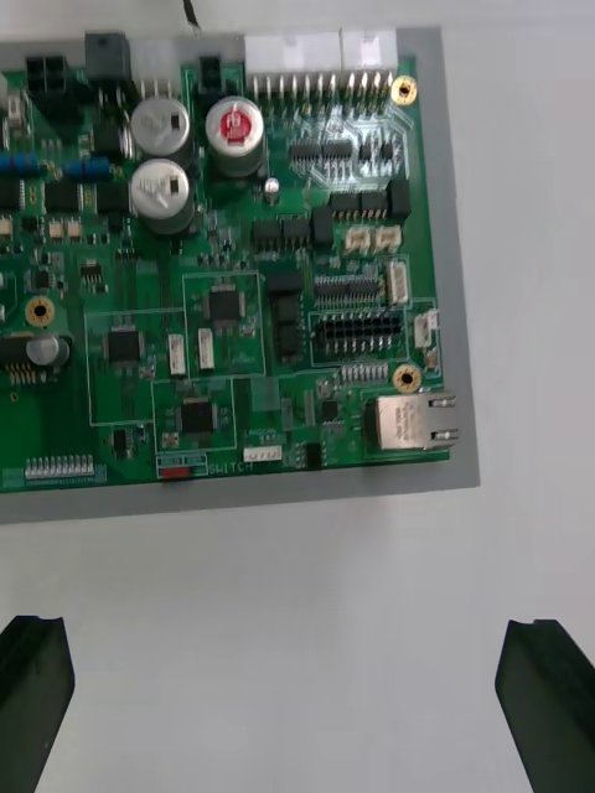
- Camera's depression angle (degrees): 85
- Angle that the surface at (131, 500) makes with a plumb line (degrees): 88
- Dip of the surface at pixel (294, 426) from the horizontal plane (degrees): 3
